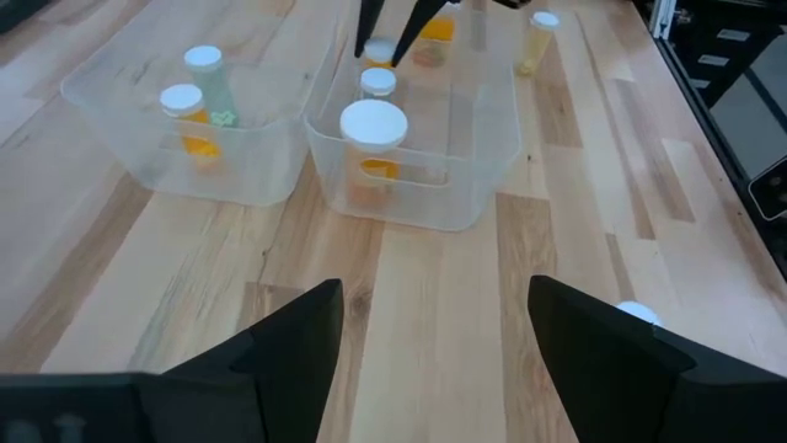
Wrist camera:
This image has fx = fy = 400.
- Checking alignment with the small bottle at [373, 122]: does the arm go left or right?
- My answer: left.
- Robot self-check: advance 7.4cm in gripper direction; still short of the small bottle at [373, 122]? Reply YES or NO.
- YES
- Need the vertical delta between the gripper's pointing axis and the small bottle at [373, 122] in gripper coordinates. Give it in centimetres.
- Just 2.9cm up.
